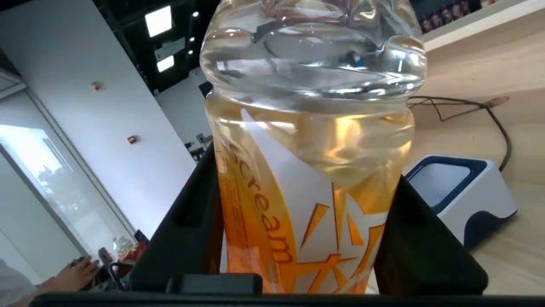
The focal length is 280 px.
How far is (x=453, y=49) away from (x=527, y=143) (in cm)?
33.5

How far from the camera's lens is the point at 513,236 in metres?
0.285

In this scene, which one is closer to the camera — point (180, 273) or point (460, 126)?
point (180, 273)

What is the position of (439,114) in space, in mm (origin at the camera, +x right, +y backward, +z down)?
(393, -648, -94)

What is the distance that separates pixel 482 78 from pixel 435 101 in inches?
4.80

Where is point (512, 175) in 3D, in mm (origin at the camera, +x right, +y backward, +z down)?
(312, -359, 26)

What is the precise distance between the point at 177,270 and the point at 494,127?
0.586 meters

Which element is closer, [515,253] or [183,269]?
[183,269]

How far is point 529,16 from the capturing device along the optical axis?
0.490 metres

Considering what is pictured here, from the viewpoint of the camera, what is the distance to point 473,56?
60.8cm

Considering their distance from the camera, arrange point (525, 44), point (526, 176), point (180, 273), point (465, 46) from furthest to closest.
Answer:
1. point (465, 46)
2. point (525, 44)
3. point (526, 176)
4. point (180, 273)

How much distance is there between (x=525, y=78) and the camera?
1.788ft

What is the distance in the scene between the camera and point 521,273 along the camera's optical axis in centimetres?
25.2

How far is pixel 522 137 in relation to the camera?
0.413 meters

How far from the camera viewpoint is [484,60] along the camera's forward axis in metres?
0.593

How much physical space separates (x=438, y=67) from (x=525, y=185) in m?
0.460

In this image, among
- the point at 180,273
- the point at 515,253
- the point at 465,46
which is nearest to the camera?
the point at 180,273

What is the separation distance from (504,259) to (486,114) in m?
0.367

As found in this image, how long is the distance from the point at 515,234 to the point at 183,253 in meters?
0.352

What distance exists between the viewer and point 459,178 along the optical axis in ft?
0.993

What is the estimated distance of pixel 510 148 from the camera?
0.405 metres

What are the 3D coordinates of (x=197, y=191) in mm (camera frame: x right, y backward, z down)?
(-25, -94, 12)

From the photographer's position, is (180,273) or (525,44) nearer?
(180,273)
